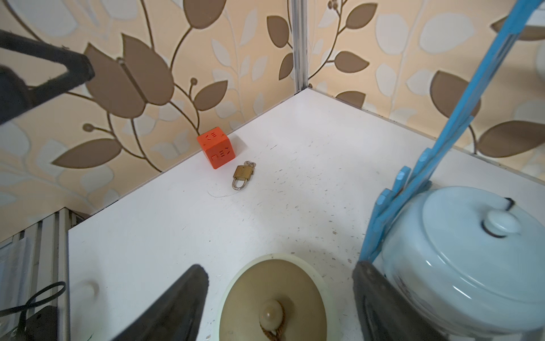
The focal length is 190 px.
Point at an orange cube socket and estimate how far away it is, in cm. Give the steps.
Location: (214, 142)
Edge pixels: (205, 153), (229, 139)
Span in pixels = √((229 - 205)² + (153 - 139)²) = 28 px
True span ≈ 6.1 cm
Depth = focal length × true span / span in pixels = 190 × 6.1 / 28 = 41.4 cm
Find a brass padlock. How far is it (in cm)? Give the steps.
Location: (245, 171)
Edge pixels: (234, 189), (250, 161)
Span in pixels = √((250 - 234)² + (189 - 161)²) = 32 px
True span ≈ 7.2 cm
Depth = focal length × true span / span in pixels = 190 × 7.2 / 32 = 42.8 cm
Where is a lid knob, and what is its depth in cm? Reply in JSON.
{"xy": [500, 223], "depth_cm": 15.7}
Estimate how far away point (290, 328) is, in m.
0.162
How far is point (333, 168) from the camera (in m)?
0.412
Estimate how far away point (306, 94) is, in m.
0.629
